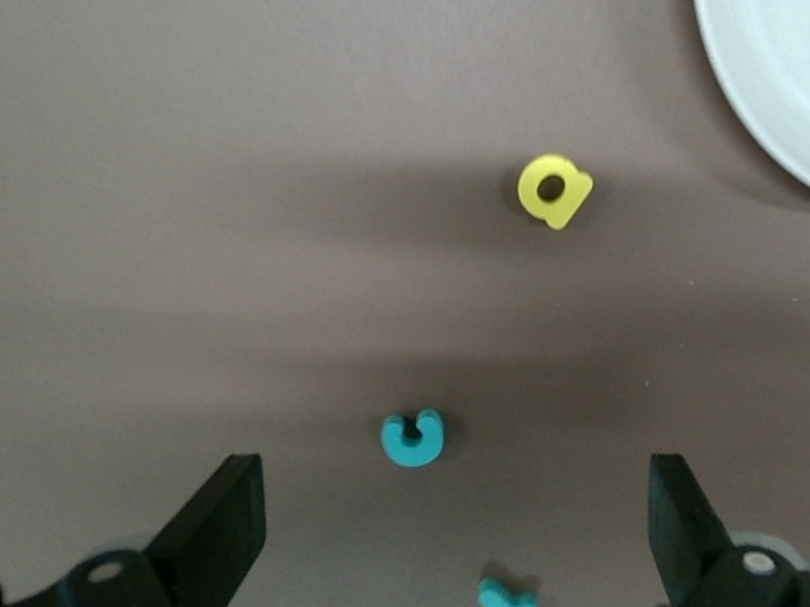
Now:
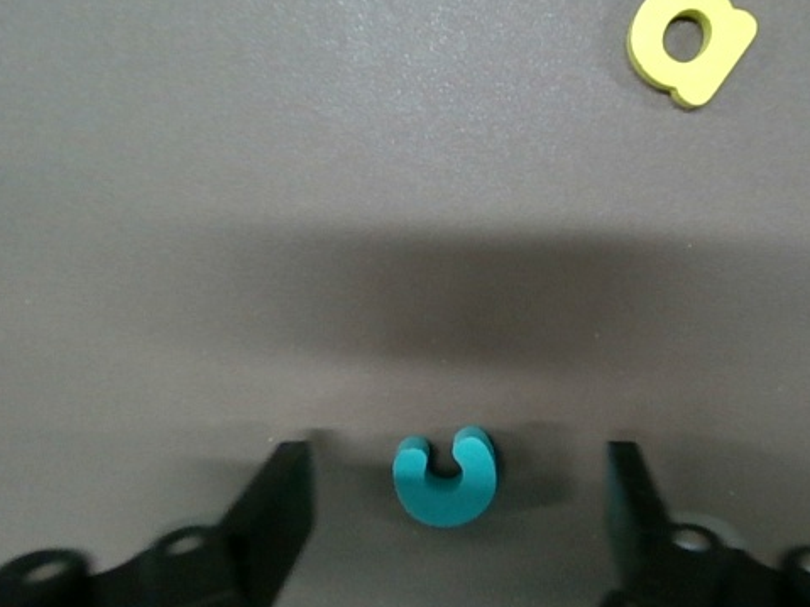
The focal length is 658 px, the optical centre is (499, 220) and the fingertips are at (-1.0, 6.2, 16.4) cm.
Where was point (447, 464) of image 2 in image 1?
[413, 431]
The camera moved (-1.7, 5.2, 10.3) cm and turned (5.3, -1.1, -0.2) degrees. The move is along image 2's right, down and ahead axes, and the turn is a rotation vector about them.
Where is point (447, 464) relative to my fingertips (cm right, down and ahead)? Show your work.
Same point in image 1: (413, 431)
Lens distortion: small
Without the rotation = (413, 431) rotated by (-5.3, 1.1, 0.2) degrees = (422, 499)
Shift in y = 499 − 464 = 35 px
Pixels from centre = 499 − 220 = 279 px
Depth = (focal length × move down − pixels from centre × move ahead) ÷ shift = (658 × 5.2 − 279 × 10.3) ÷ 35 = (3421.6 − 2873.7) ÷ 35 = 547.9 ÷ 35 = 15.7 cm
Right of the camera = (x − centre x) × depth ÷ focal length = (447 − 499) × 15.7 ÷ 658 = -1.2 cm
Down from the camera = (y − centre y) × depth ÷ focal length = (464 − 220) × 15.7 ÷ 658 = 5.8 cm
From the fingertips = (right, down, depth) − fingertips = (-1.2, 5.8, 15.7) − (-1.0, 6.2, 16.4) = (-0.2, -0.4, -0.7) cm
Between the fingers? yes
